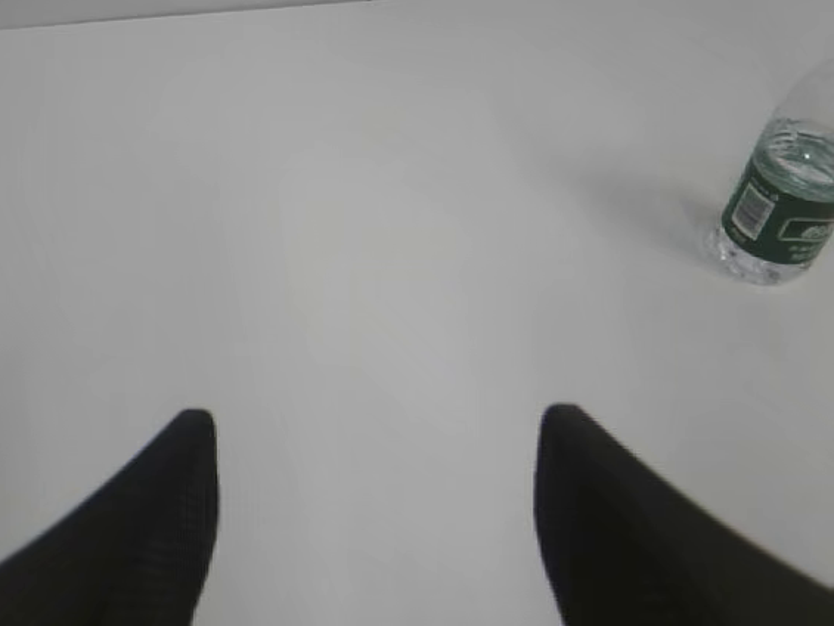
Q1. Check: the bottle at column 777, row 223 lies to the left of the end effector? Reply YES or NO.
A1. NO

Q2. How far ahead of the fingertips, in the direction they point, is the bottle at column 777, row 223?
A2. Around 0.308 meters

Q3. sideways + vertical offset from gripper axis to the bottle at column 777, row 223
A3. 0.238 meters right; 0.065 meters down

